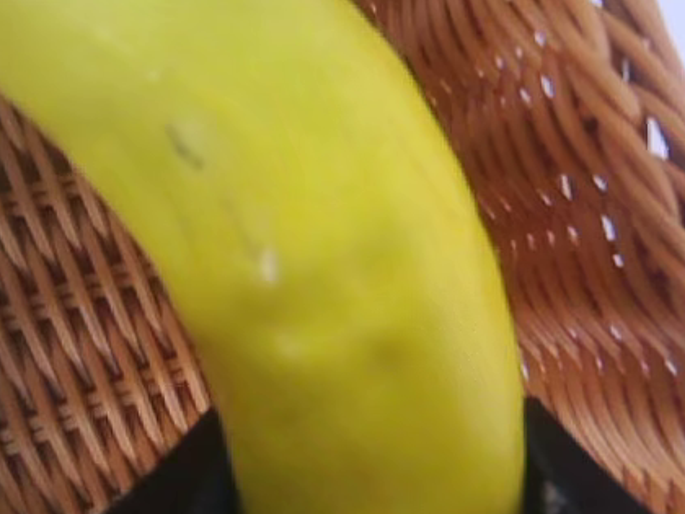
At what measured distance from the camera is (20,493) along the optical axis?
0.155 m

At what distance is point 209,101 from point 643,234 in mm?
67

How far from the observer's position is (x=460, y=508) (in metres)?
0.089

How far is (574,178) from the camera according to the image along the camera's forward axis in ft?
0.410

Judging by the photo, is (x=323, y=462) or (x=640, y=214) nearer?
(x=323, y=462)

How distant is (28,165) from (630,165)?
10.8 centimetres

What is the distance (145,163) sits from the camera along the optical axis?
0.084 metres

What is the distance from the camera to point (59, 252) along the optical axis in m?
0.160

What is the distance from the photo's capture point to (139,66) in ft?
0.268

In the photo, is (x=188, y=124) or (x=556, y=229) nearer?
(x=188, y=124)

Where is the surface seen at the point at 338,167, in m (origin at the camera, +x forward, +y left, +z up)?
(0.082, 0.000, 0.009)

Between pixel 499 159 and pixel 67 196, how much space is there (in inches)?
3.19

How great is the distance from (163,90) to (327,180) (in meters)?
0.018

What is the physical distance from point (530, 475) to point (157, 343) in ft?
0.292

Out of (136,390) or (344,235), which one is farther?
(136,390)

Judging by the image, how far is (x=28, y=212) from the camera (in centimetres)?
15.8

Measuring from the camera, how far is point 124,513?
8.7 cm

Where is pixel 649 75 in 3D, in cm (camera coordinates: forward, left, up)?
(11.2, -4.2, 2.5)

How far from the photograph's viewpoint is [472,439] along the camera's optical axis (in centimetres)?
8.8

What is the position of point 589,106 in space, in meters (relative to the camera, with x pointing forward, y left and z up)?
(0.116, -0.035, 0.021)

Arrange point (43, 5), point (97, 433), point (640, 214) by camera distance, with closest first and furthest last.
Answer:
point (43, 5), point (640, 214), point (97, 433)

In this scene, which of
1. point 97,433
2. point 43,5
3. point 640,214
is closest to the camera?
point 43,5

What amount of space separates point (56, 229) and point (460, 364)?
0.101 m
